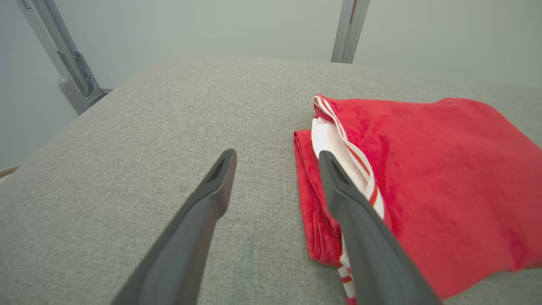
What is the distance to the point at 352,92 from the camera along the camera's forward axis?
290mm

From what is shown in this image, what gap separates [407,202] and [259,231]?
0.105m

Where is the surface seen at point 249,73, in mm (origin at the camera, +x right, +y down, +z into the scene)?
(-35, -120, 339)

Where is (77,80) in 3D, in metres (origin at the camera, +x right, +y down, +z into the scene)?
(-0.799, -0.269, 0.816)

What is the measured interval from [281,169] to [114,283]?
144mm

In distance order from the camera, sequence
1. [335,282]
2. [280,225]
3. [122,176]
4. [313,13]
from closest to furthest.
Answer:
[335,282]
[280,225]
[122,176]
[313,13]

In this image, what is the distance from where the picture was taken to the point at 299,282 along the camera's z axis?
0.131 meters

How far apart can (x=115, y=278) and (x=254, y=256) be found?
9.2cm

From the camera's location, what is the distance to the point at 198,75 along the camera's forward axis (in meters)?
0.334

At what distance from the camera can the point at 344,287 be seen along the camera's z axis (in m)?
0.129

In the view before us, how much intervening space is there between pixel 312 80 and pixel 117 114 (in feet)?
0.896

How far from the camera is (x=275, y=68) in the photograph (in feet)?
1.170

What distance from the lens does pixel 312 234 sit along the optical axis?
5.74 inches

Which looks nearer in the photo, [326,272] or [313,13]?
[326,272]

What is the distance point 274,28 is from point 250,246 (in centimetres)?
67.0

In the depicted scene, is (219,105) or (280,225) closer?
(280,225)

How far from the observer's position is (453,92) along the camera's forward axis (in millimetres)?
302

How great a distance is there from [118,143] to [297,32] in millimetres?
611

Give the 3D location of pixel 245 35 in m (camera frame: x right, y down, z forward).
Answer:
(-0.083, -0.363, 0.673)

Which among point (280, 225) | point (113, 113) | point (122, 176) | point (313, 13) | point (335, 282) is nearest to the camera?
point (335, 282)

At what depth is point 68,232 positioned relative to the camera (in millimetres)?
148

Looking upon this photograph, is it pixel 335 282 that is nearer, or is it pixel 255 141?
pixel 335 282

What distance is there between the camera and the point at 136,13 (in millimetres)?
662
